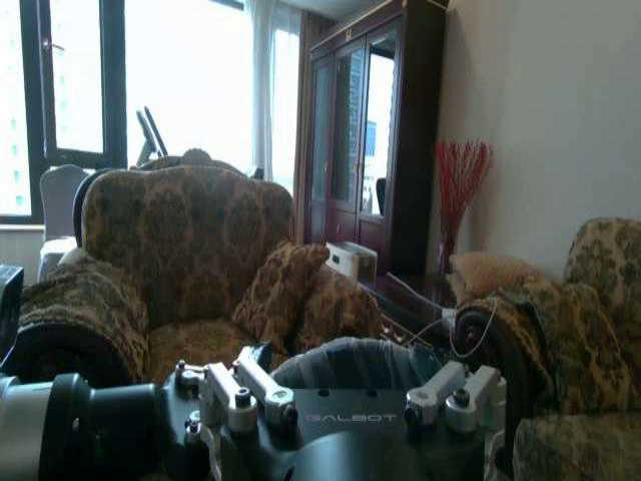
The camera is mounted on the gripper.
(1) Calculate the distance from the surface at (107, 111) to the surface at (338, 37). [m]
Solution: 2.28 m.
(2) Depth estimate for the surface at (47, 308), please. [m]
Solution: 0.93 m.
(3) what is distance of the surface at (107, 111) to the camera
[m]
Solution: 3.10 m.
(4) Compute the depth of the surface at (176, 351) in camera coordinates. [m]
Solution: 1.27 m.
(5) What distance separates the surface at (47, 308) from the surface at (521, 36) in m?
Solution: 2.60 m.
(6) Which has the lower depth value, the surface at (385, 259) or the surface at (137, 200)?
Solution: The surface at (137, 200).
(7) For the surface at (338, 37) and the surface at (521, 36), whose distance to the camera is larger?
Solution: The surface at (338, 37).
